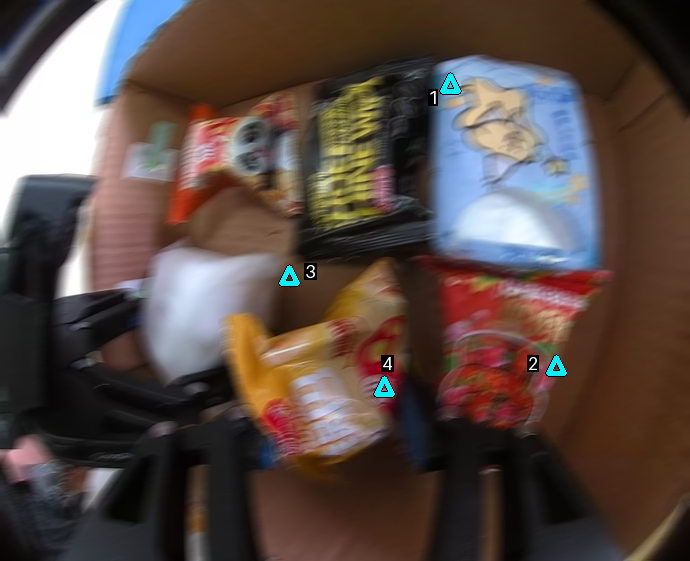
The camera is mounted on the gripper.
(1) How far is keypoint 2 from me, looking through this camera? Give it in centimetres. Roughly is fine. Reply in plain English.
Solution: Close to 10 centimeters.
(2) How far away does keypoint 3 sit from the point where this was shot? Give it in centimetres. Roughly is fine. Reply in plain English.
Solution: I'd say 16 centimeters.
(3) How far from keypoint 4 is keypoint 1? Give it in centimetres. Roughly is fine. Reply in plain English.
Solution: I'd say 12 centimeters.
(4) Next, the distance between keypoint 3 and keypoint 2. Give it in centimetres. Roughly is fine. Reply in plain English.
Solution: Roughly 16 centimeters.
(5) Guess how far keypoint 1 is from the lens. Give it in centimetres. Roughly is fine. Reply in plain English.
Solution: It's roughly 8 centimeters from the lens.
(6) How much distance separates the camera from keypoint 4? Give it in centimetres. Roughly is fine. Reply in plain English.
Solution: Maybe 9 centimeters.
